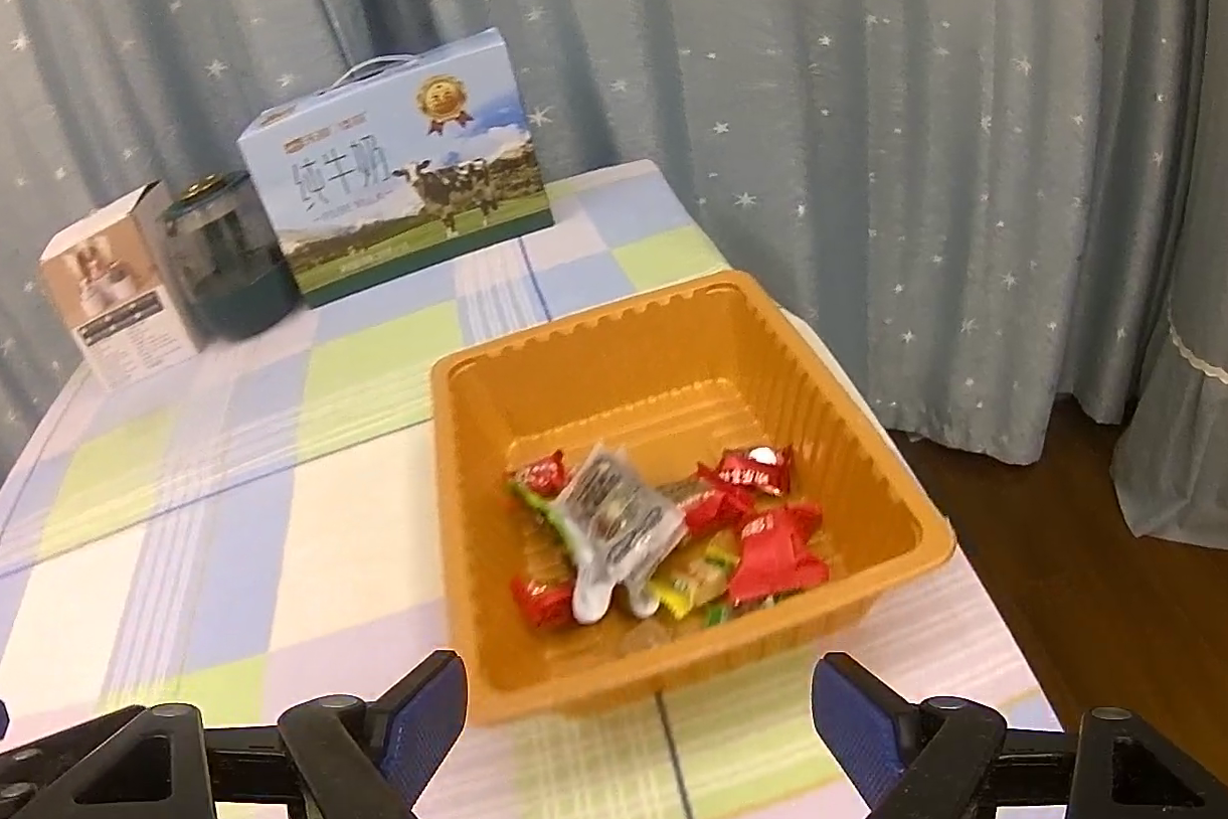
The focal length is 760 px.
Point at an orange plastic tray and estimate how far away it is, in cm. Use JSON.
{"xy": [672, 377], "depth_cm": 49.8}
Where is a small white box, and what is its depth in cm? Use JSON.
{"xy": [102, 269], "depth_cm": 61.5}
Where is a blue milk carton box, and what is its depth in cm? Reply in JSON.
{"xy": [409, 164], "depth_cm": 65.6}
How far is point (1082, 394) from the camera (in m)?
1.385
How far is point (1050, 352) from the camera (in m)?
1.162
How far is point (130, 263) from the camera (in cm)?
62.4
